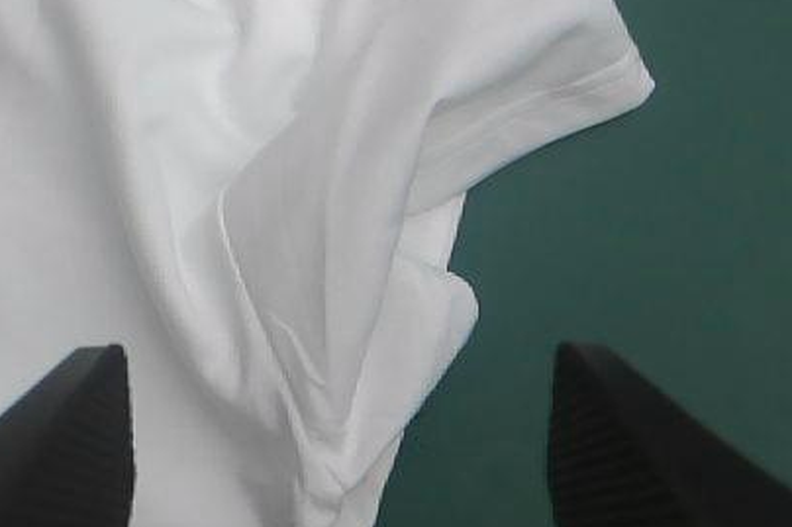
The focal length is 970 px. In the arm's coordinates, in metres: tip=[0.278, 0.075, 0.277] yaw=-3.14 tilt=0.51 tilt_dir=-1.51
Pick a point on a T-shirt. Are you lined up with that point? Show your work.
T-shirt: pixel (483, 69)
Spot straight below the gripper: (341, 354)
Error right in the picture ≈ 0.040 m
Error up in the picture ≈ 0.086 m
Picture right, in the arm's axes = (cos(yaw), sin(yaw)) = (cos(-3.14), sin(-3.14)) = (-1.000, -0.002)
Picture up, in the arm's axes = (-sin(yaw), cos(yaw)) = (0.002, -1.000)
Move = error right * picture right + error up * picture up = 0.040 * (-1.000, -0.002) + 0.086 * (0.002, -1.000) = (-0.040, -0.086) m
New position = tip + move = (0.278, 0.075) + (-0.040, -0.086) = (0.238, -0.011) m
Distance to move = sqrt((-0.040)^2 + (-0.086)^2) = 0.095 m
Lined up (within 0.02 m)? 0.095 >= 0.02, so no
